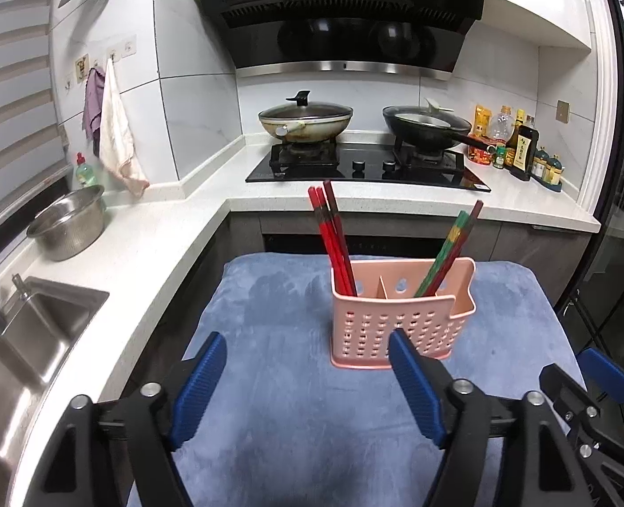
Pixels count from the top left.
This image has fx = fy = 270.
Q1. Which of the two, the spot at pixel (260, 398) or the spot at pixel (338, 467), is further from the camera?
A: the spot at pixel (260, 398) B: the spot at pixel (338, 467)
A1. A

Q2. Where along the depth axis is the spot at pixel (329, 489), counting from the camera?
A: 9 inches B: 5 inches
A2. A

Q3. Relative to the camera, is the spot at pixel (149, 284) farther off than the spot at pixel (202, 121)?
A: No B: Yes
A3. A

Q4. depth of the spot at pixel (232, 306)
A: 31 inches B: 52 inches C: 88 inches D: 18 inches
A4. D

Q5. does the camera sit more than 10 inches from the spot at pixel (82, 204)
A: Yes B: No
A5. A

